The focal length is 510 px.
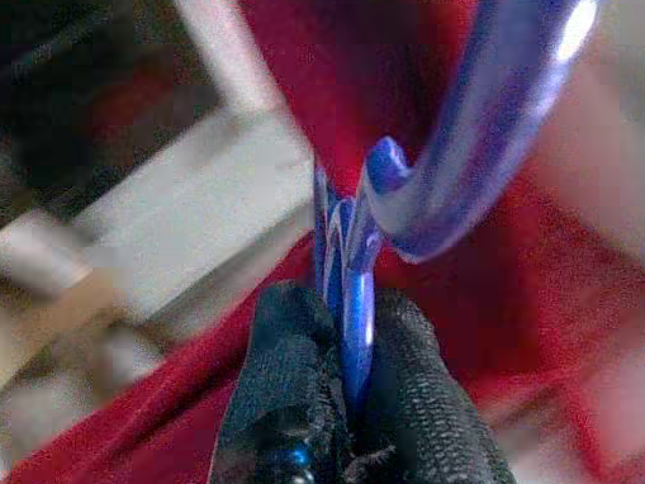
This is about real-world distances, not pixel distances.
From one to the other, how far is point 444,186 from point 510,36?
16mm

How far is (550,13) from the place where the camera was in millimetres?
47

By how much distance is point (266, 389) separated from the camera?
0.061m

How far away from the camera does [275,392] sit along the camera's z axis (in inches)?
2.37

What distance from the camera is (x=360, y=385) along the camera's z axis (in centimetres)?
6.6

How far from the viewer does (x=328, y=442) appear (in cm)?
5.7

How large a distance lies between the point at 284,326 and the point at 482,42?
44mm

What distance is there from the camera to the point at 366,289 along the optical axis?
7.4 cm

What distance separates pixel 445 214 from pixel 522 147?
1.1cm

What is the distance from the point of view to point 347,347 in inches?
2.70

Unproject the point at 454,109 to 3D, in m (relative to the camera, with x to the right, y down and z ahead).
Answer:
(0.014, -0.014, 0.054)

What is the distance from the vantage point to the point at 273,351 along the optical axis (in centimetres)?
6.7

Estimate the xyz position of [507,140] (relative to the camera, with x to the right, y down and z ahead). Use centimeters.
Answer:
(1.8, -1.0, 5.0)

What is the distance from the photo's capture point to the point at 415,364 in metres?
0.066

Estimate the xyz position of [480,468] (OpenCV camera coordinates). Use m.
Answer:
(0.017, 0.025, 0.055)
